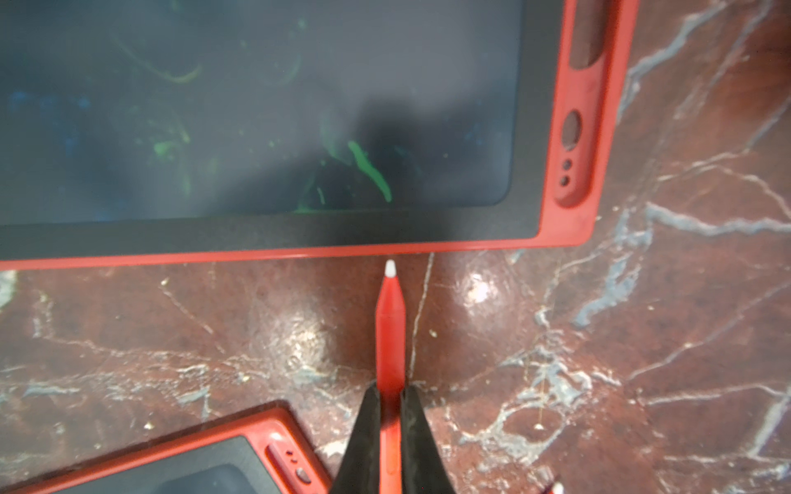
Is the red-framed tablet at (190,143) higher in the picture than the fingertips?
Yes.

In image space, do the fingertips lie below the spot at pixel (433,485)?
No.

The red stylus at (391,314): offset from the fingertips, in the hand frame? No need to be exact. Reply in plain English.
Go 0 mm right, 32 mm up and 4 mm forward.

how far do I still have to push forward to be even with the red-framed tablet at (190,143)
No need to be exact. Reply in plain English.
Something like 10 mm.

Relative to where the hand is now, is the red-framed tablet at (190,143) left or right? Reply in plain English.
It's left for the red-framed tablet at (190,143).

